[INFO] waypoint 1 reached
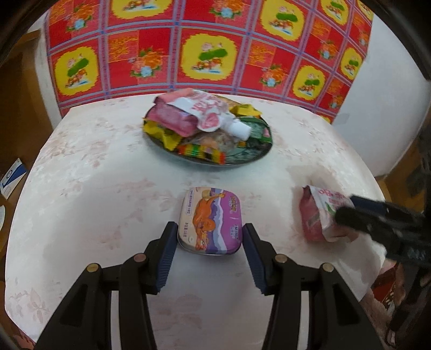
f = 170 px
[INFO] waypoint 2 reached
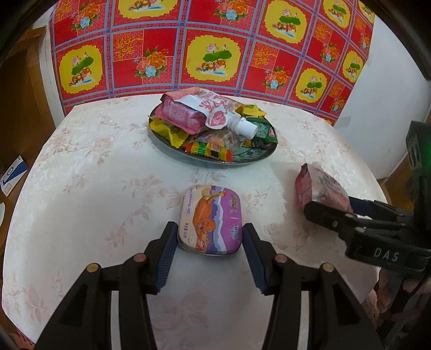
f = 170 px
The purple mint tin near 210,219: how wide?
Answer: Just about 4.8 cm.
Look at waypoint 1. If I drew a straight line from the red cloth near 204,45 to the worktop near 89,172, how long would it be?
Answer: Around 31.0 cm, point to point.
